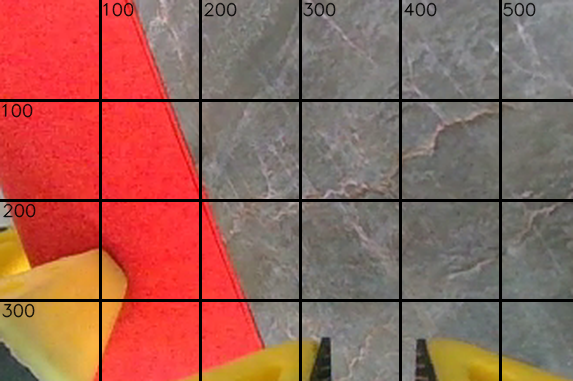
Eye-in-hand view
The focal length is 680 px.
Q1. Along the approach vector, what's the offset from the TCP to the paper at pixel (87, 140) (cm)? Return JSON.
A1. {"value_cm": 9.7}

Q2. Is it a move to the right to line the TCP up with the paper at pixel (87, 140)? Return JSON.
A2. {"value": false}

